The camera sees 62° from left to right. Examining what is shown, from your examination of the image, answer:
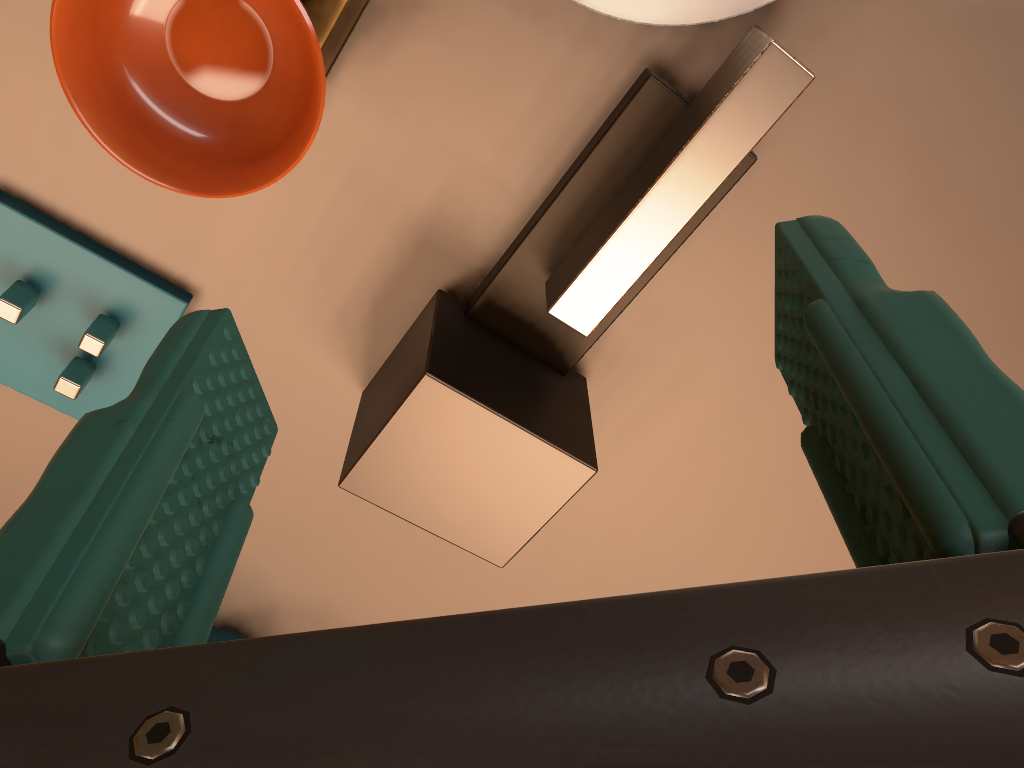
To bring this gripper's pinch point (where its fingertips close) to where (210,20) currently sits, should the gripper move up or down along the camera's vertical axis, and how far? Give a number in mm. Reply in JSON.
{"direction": "up", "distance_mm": 151}

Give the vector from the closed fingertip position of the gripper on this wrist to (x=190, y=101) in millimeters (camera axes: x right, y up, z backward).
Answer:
(-148, 121, -236)

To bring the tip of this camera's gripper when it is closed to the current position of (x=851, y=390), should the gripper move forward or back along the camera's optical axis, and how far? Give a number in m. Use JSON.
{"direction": "back", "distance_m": 0.050}

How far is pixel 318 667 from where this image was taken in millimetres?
66

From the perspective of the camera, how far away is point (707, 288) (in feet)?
1.767

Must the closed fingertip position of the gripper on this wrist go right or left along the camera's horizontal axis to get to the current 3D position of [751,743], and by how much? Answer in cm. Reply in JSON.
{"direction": "right", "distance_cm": 1.6}

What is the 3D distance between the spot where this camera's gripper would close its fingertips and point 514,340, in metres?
0.386

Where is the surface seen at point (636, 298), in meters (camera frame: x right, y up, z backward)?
(0.080, 0.055, -0.543)

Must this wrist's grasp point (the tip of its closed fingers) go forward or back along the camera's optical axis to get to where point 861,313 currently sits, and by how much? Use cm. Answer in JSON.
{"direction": "back", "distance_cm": 4.0}

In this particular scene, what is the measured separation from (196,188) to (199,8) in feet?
0.256

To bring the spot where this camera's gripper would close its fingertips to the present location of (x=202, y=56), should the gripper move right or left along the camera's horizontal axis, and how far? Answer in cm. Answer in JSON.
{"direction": "left", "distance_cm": 13.9}

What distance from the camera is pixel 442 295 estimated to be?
1.746 feet

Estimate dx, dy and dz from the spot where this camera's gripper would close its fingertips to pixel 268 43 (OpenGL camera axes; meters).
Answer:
(-0.108, 0.143, -0.225)

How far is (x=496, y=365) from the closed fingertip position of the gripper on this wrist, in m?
0.356

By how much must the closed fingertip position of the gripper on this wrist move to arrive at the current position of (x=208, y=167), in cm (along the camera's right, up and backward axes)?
(-13.8, 9.0, -23.2)

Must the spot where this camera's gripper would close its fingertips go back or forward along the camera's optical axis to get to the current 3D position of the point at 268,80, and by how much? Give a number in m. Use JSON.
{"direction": "forward", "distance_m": 0.233}

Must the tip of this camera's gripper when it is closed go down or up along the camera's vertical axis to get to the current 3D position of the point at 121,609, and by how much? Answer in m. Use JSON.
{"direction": "down", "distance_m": 0.037}

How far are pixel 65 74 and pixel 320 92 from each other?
0.104 metres

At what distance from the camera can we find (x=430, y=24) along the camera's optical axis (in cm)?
45.1
